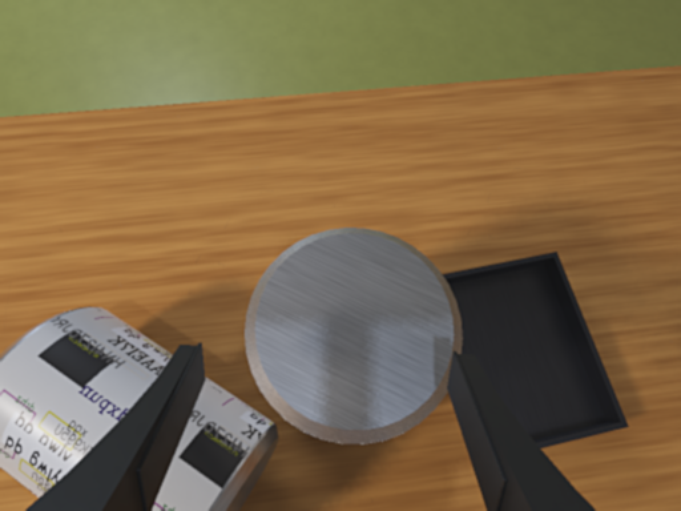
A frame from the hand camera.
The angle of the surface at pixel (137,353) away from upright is 33 degrees.
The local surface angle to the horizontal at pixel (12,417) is 17 degrees.
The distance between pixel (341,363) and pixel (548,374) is 16.0 cm.
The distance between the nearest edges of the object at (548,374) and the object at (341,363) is 2.4 cm.
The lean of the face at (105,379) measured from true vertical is 63 degrees.
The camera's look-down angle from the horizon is 69 degrees.
